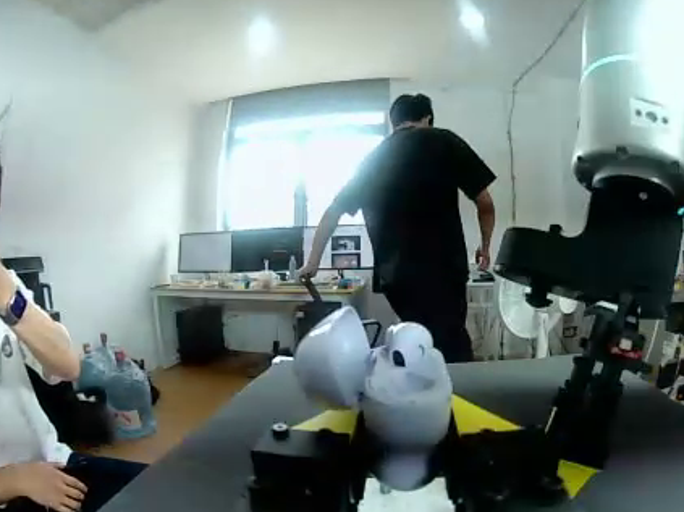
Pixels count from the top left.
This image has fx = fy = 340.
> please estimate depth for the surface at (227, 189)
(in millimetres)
Its depth is about 3264mm.
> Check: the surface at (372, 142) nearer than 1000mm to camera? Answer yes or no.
no
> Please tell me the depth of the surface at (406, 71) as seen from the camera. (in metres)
About 2.674m from the camera.
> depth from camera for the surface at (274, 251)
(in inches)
The depth is 104.5in.
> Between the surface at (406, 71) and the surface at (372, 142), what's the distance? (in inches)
About 28.8in.
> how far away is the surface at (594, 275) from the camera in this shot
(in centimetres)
Estimated at 14.9cm.
